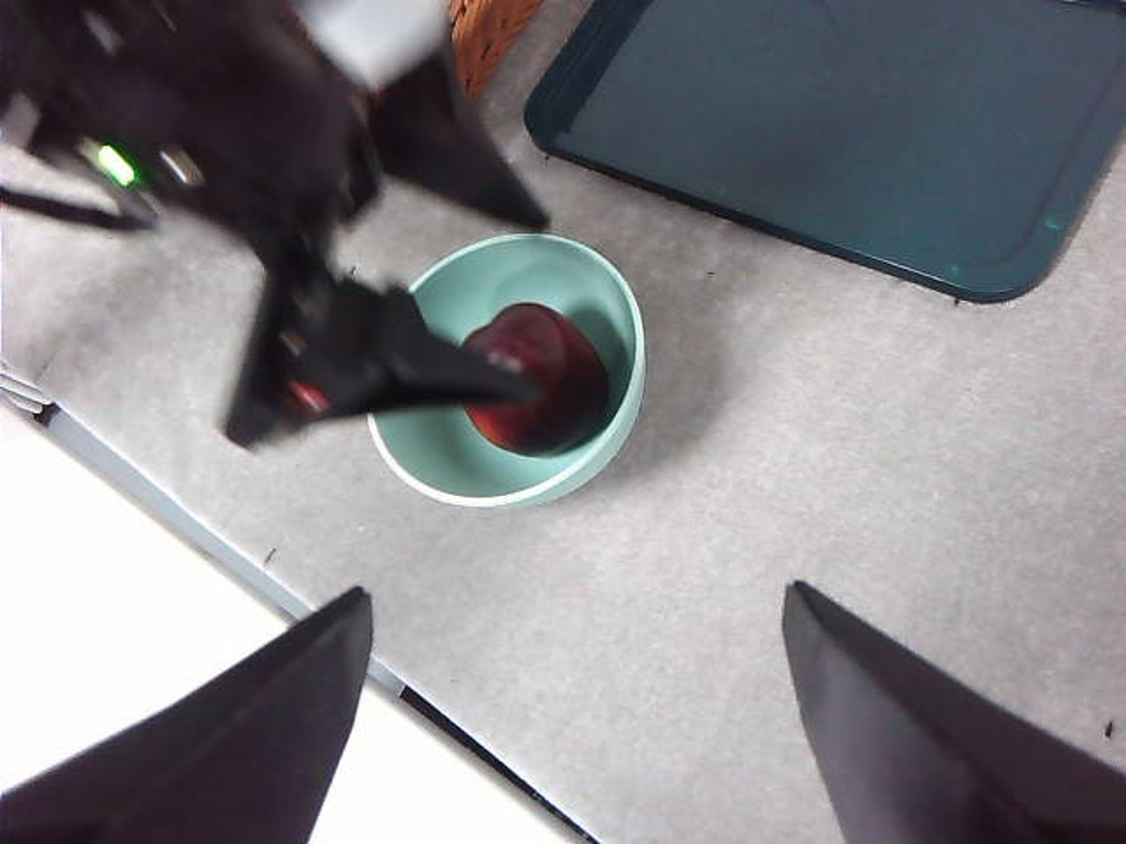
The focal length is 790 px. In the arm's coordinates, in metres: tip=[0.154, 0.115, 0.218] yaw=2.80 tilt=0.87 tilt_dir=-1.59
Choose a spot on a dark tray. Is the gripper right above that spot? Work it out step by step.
Dark tray: at (928, 141)
Where the gripper would land: (761, 718)
Offset right in the image ≈ 0.093 m
Offset up in the image ≈ 0.237 m
Image right, in the arm's axes = (cos(yaw), sin(yaw)) = (cos(2.80), sin(2.80)) = (-0.942, 0.335)
Image up, in the arm's axes = (-sin(yaw), cos(yaw)) = (-0.335, -0.942)
Move = offset right * image right + offset up * image up = 0.093 * (-0.942, 0.335) + 0.237 * (-0.335, -0.942) = (-0.167, -0.192) m
New position = tip + move = (0.154, 0.115) + (-0.167, -0.192) = (-0.013, -0.077) m
Distance to move = sqrt((-0.167)^2 + (-0.192)^2) = 0.254 m
Lined up (within 0.02 m)? 0.254 >= 0.02, so no
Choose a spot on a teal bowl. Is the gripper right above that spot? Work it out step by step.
Teal bowl: at (431, 447)
Where the gripper would land: (761, 718)
Offset right in the image ≈ -0.121 m
Offset up in the image ≈ 0.104 m
Image right, in the arm's axes = (cos(yaw), sin(yaw)) = (cos(2.80), sin(2.80)) = (-0.942, 0.335)
Image up, in the arm's axes = (-sin(yaw), cos(yaw)) = (-0.335, -0.942)
Move = offset right * image right + offset up * image up = -0.121 * (-0.942, 0.335) + 0.104 * (-0.335, -0.942) = (0.079, -0.139) m
New position = tip + move = (0.154, 0.115) + (0.079, -0.139) = (0.233, -0.024) m
Distance to move = sqrt(0.079^2 + (-0.139)^2) = 0.160 m
Lined up (within 0.02 m)? 0.160 >= 0.02, so no
